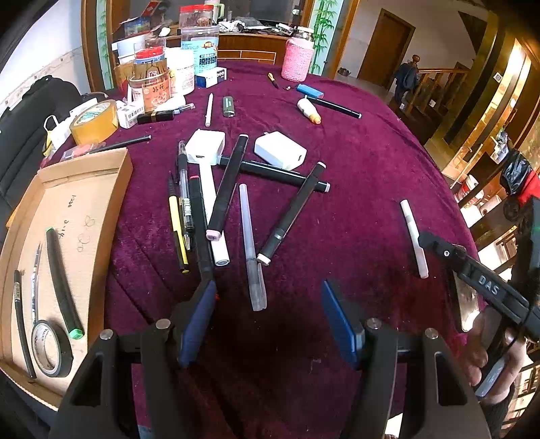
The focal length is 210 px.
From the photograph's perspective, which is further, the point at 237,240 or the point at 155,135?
the point at 155,135

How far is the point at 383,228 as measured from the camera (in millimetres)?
249

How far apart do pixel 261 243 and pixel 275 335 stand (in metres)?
0.09

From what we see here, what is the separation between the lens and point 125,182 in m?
0.21

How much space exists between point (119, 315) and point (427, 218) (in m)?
0.44

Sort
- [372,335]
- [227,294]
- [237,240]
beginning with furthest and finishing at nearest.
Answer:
1. [237,240]
2. [227,294]
3. [372,335]

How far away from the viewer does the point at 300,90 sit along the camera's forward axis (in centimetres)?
45.3

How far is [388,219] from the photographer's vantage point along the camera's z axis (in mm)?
260

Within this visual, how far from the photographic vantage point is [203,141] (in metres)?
0.25

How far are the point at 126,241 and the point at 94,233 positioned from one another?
0.05m

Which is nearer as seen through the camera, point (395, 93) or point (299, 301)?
point (299, 301)

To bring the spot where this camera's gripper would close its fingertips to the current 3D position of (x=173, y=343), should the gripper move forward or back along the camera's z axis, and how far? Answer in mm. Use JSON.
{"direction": "back", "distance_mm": 64}

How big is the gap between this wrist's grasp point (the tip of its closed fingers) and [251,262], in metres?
0.06

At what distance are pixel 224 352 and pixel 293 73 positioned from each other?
2.170 ft

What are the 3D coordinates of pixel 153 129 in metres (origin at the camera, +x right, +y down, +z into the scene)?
(-0.203, -0.171, 0.294)

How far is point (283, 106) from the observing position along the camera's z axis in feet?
1.28

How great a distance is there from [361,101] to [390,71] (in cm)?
478.2

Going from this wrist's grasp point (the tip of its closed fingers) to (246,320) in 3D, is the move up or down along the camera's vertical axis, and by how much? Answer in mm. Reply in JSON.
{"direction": "down", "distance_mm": 46}

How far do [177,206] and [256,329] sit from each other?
0.15 m

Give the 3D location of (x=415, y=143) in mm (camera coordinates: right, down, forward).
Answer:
(402, -230, 428)

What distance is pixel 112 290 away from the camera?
0.15 metres

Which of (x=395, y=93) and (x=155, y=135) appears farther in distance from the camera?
(x=395, y=93)

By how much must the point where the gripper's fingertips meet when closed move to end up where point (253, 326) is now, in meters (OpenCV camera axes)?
(-0.013, 0.050, 0.034)

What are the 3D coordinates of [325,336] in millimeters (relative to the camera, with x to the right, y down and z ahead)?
(52, 100, 167)

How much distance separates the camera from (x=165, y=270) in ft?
0.58

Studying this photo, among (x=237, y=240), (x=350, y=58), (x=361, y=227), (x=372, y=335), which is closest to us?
(x=372, y=335)

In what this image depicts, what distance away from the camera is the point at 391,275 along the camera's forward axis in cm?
21.1
